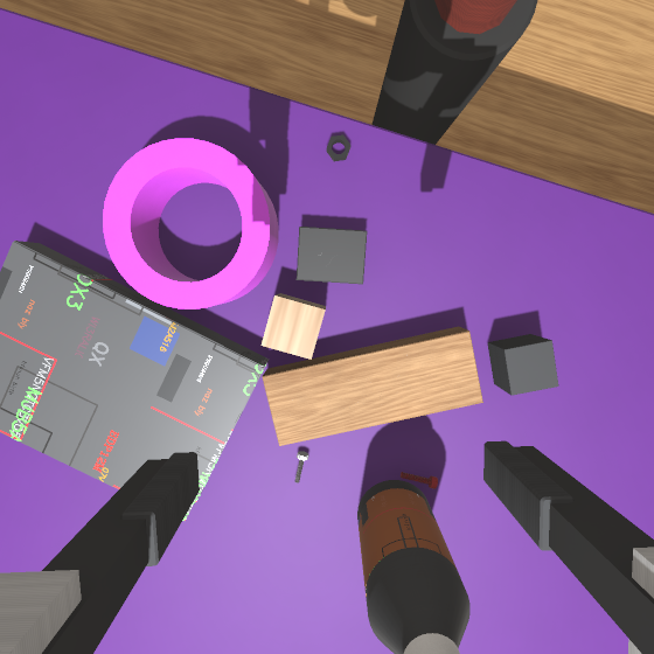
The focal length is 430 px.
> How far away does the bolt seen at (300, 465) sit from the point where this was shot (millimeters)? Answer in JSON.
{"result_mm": 354}
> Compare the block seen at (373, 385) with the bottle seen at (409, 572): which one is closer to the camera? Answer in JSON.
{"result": "bottle"}
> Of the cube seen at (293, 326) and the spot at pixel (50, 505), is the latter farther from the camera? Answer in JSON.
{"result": true}
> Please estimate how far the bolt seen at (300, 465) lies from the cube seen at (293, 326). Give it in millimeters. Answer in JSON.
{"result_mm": 122}
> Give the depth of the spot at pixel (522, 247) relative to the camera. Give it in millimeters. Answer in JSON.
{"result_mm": 338}
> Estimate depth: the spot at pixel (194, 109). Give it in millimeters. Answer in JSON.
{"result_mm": 328}
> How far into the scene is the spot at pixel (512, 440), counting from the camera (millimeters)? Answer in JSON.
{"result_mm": 356}
